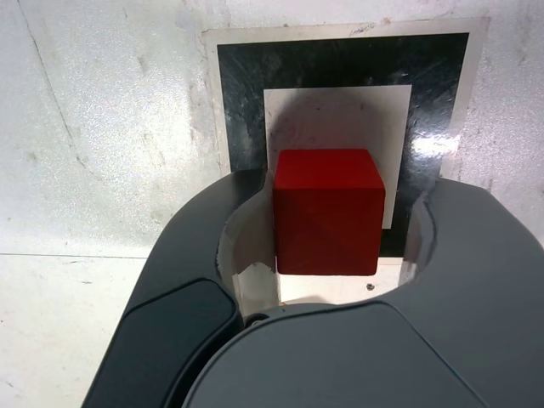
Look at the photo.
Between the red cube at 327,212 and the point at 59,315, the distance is 21.2 centimeters.
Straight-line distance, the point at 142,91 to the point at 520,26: 15.3 centimeters.
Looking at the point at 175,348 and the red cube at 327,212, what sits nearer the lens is the point at 175,348.
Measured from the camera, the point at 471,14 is 12.2 centimeters away.
